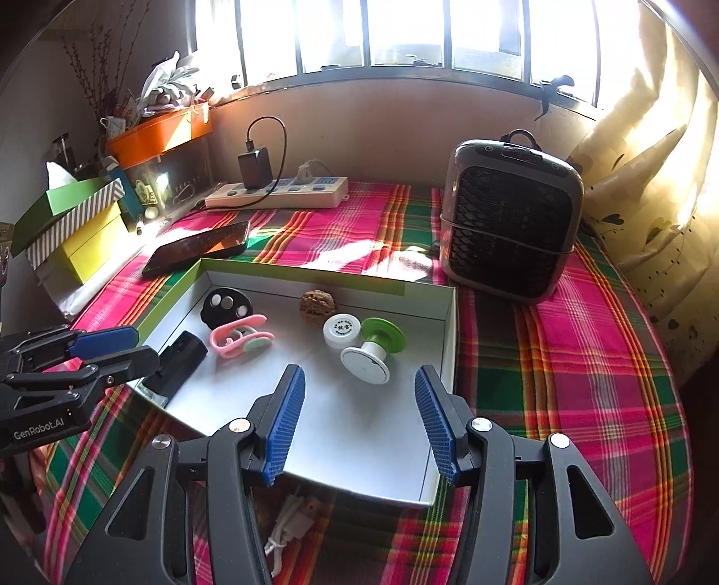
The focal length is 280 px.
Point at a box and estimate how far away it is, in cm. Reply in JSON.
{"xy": [360, 437], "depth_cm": 15.5}
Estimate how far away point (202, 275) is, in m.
0.25
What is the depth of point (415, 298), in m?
0.21
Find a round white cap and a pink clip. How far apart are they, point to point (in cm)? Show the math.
Round white cap: at (340, 330), depth ≈ 19.4 cm
Pink clip: at (236, 338), depth ≈ 20.1 cm
Gap in the image plane ≈ 8.3 cm
Depth gap = 20.1 − 19.4 = 0.7 cm
Distance = √(gap in the image plane² + depth gap²) = √(8.3² + 0.7²) = 8.3 cm
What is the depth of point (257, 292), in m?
0.26
